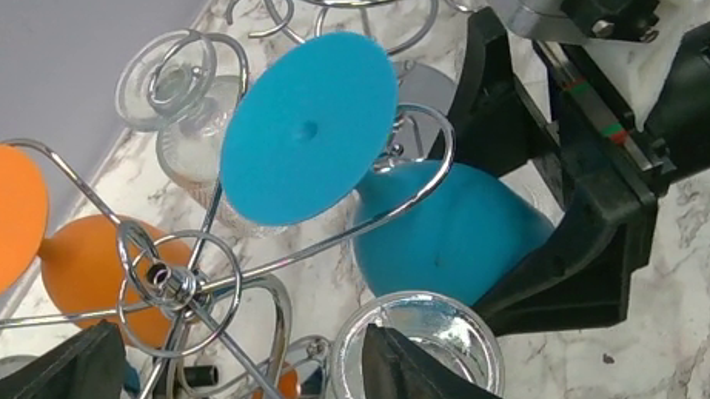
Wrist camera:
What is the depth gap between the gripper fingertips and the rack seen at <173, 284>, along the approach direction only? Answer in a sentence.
Measured along the approach axis, the fingertips are short of the rack seen at <173, 284> by 6.9 centimeters.

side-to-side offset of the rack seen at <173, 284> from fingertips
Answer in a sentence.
The side offset from the fingertips to the rack seen at <173, 284> works out to 3.2 centimeters to the left.

